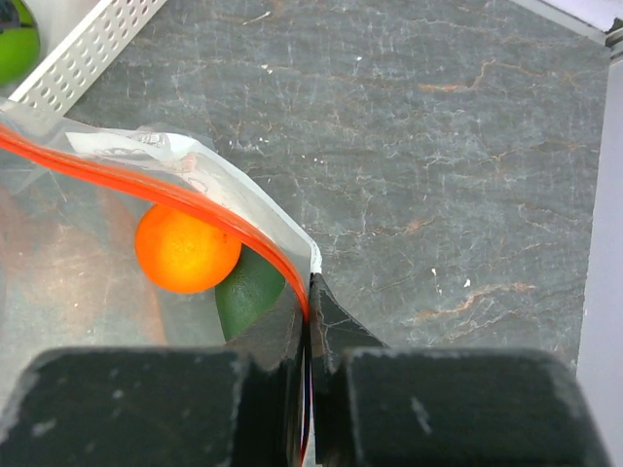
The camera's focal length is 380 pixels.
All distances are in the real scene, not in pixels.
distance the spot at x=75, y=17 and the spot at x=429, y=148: 0.383 m.
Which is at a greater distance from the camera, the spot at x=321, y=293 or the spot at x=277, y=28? The spot at x=277, y=28.
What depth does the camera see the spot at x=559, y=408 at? 0.031 m.
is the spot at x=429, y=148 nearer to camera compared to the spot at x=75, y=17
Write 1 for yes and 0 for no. 0
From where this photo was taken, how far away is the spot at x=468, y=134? 0.463 m.
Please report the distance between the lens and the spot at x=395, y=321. 0.417 m.
